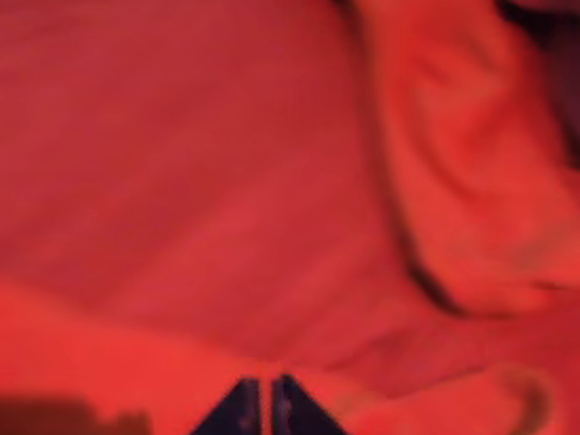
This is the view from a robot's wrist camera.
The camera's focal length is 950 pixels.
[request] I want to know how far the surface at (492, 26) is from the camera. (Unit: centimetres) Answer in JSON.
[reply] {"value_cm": 37.3}
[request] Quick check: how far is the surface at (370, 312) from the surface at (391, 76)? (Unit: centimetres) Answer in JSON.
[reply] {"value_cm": 9.8}
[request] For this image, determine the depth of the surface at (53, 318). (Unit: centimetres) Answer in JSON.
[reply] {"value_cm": 29.7}
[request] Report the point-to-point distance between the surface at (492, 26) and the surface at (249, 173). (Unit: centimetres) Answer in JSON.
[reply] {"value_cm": 11.1}
